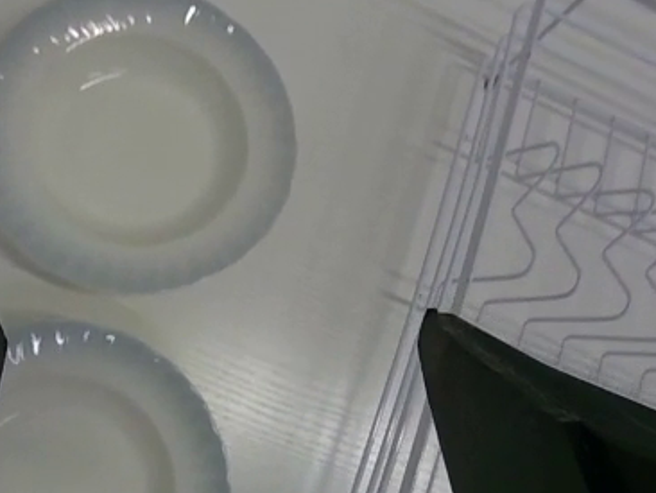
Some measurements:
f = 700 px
### Does the plate @ [131, 137] appear to the left or to the right of the dish rack @ [617, 214] in the frame?
left

### The plate @ [131, 137] doesn't move. Which direction in the frame, up or down, does the dish rack @ [617, 214] have to travel to reach it?
up

